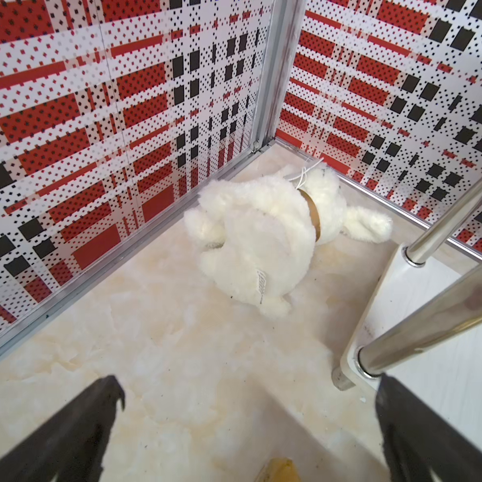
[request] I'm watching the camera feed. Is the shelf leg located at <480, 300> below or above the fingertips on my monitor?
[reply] The shelf leg located at <480, 300> appears above the fingertips in the photo.
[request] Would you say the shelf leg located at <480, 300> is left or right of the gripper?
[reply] Horizontally, the shelf leg located at <480, 300> is offset from the gripper to the right.
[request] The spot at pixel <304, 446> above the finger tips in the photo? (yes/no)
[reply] No.
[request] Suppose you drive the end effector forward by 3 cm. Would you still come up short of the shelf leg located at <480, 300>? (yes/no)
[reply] Yes
